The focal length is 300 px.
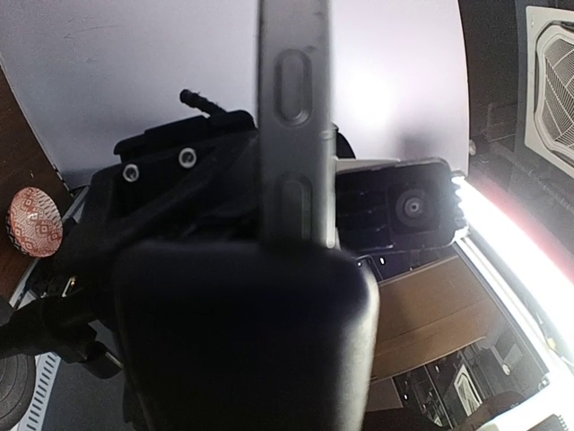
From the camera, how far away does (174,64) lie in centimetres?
49.2

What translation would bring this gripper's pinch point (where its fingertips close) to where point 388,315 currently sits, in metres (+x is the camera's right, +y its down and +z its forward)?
(0.875, 0.803, 2.559)

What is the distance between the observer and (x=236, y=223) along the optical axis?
78 mm

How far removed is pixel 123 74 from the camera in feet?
1.572

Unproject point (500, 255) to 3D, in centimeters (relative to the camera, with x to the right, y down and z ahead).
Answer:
(33.4, 5.1, 41.4)

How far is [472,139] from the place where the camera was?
7.187 feet

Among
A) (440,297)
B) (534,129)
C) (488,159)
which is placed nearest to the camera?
(534,129)

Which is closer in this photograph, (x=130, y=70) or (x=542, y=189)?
(x=130, y=70)

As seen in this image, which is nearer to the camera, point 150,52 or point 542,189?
point 150,52

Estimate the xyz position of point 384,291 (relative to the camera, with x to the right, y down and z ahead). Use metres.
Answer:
(0.884, 0.667, 2.862)

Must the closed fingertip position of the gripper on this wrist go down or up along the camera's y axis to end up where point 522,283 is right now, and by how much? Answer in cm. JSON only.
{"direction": "down", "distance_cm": 3.7}

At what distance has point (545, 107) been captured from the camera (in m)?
1.266

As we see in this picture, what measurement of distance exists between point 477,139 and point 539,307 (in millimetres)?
2365

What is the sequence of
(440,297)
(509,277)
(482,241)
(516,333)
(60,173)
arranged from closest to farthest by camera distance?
1. (516,333)
2. (509,277)
3. (482,241)
4. (60,173)
5. (440,297)

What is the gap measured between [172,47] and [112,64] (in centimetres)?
12.8

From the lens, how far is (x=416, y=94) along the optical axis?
0.588 metres

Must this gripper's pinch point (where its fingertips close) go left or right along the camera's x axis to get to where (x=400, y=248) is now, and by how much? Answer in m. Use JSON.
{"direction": "right", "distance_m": 0.040}

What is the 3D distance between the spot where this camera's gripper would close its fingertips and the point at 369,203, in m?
0.069

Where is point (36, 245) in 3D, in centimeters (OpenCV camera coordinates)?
(-43.6, 3.6, 37.9)

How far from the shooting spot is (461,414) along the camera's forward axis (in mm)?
3534

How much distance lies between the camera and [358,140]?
25.09 inches

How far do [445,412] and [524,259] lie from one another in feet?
15.682

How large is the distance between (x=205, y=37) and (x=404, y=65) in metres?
0.404

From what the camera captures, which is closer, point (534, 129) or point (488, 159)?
point (534, 129)

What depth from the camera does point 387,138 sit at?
642 mm

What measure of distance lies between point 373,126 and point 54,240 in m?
0.670

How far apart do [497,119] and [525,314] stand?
7.920ft
